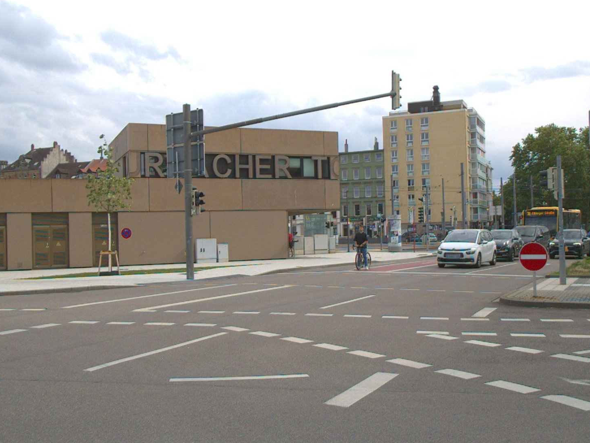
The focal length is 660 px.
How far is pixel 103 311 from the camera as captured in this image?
12831 mm

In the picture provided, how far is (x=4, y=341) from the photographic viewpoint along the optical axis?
9413mm

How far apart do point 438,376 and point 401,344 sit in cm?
205

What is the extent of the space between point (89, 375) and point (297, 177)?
33.6 meters

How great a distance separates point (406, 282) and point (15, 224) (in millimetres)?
22863

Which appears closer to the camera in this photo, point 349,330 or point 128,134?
point 349,330

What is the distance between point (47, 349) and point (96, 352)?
77cm

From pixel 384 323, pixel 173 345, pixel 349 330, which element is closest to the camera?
pixel 173 345

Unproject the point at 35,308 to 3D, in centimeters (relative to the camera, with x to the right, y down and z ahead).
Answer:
(-547, 175, 1386)

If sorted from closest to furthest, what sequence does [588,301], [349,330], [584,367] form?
[584,367] → [349,330] → [588,301]

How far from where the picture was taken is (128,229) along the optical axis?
119 ft

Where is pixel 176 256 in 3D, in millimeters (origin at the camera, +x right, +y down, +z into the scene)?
(-6698, 1863, 37154)

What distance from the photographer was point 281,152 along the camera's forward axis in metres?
39.8

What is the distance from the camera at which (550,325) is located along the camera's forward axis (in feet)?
34.8

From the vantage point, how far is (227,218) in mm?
38380

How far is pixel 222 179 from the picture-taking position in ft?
126

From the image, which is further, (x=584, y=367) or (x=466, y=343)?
(x=466, y=343)

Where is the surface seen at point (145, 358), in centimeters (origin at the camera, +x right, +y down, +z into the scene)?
(-182, 159, 799)

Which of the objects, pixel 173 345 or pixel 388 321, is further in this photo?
pixel 388 321

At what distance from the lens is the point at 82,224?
3527cm

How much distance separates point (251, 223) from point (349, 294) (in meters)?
23.1

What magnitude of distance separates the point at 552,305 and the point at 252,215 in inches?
1064

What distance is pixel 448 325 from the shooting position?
10.7m
